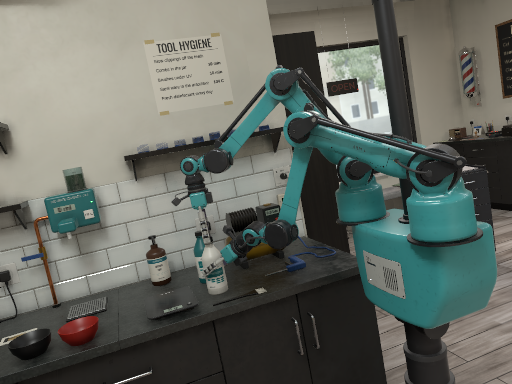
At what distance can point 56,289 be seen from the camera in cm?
170.4

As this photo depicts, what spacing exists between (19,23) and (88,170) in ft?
2.002

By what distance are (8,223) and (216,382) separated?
100.9 cm

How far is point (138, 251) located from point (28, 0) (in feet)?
3.527

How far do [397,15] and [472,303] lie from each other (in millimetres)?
5263

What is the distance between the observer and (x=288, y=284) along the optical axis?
1.447 meters

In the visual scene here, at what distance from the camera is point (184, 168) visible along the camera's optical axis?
141.8 cm

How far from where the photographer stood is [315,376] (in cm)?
149.4

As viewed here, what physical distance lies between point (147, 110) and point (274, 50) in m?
0.647

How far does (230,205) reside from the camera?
1.912 metres

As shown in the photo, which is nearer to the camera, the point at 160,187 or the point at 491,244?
the point at 491,244

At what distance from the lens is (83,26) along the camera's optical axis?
1677 millimetres

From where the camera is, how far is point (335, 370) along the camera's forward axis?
1.519 meters

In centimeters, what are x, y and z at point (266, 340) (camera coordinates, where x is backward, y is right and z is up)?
(-142.6, 3.6, -50.6)

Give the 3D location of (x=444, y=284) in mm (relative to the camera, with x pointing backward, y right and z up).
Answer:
(-1015, 457, -224)

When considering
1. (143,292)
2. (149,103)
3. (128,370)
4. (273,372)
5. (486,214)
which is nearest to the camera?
(128,370)

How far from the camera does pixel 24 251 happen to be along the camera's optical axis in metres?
1.660

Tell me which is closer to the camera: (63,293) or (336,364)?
(336,364)

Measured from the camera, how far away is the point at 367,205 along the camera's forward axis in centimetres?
128.5

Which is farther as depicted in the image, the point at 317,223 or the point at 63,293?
the point at 317,223

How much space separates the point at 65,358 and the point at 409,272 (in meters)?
0.993

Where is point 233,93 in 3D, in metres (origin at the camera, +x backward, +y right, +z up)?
(-1.887, -0.101, 0.444)

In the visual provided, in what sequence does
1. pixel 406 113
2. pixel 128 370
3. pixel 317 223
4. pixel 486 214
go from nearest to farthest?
pixel 406 113 → pixel 128 370 → pixel 317 223 → pixel 486 214
